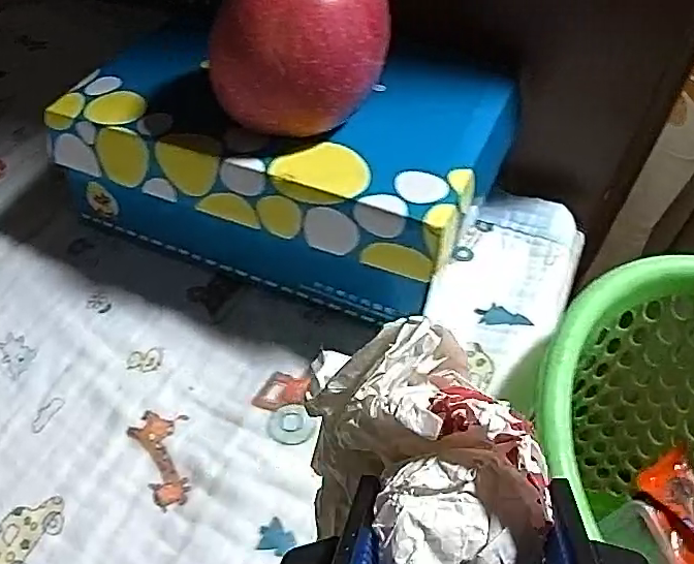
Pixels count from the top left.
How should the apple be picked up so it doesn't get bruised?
Grip its sides gently but firmly.
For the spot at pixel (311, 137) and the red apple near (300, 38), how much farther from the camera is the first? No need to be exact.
0.05 meters
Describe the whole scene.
A red apple sits on a blue box decorated with yellow and white spots. The box rests on a white cloth printed with small animals and other pictures, partly in shadow. A green basket with holes in its sides stands on the right, with some orange items inside.
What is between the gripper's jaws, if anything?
A crumpled bundle of white, brown and red wrapping
